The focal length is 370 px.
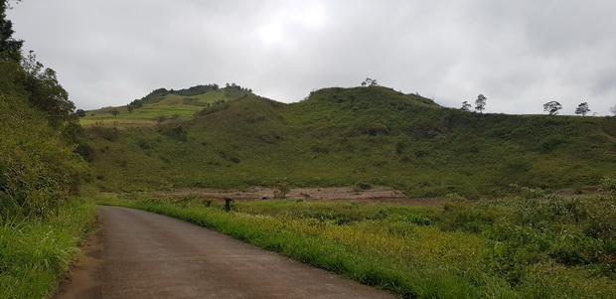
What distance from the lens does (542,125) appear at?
71.4 meters

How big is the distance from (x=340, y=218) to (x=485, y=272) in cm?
1697

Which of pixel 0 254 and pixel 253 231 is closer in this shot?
pixel 0 254

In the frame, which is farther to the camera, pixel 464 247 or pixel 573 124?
pixel 573 124

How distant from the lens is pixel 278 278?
23.9 feet

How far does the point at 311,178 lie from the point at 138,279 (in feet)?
182

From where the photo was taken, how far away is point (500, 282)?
6375 mm

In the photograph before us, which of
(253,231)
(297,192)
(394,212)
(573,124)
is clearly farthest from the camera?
(573,124)

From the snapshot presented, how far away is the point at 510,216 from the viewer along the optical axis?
19453mm

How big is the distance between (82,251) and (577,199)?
18024 millimetres

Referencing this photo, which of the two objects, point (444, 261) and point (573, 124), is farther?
point (573, 124)

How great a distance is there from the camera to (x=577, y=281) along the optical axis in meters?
6.70

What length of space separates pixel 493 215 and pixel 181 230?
55.1 ft

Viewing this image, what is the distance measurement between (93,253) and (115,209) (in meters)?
23.2

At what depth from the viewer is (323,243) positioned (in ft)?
33.4

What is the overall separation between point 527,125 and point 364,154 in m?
32.6

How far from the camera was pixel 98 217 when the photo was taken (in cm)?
2038

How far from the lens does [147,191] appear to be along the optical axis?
2085 inches

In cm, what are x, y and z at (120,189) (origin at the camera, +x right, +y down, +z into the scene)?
(-2746, 583, 5372)

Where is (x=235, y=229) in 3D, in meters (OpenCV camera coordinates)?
(-2.63, 2.94, 13.38)

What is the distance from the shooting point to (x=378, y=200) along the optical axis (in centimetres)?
4653

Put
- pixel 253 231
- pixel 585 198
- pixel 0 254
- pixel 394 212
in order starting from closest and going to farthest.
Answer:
1. pixel 0 254
2. pixel 253 231
3. pixel 585 198
4. pixel 394 212

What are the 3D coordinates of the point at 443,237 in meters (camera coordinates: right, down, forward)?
(5.63, 3.67, 15.21)
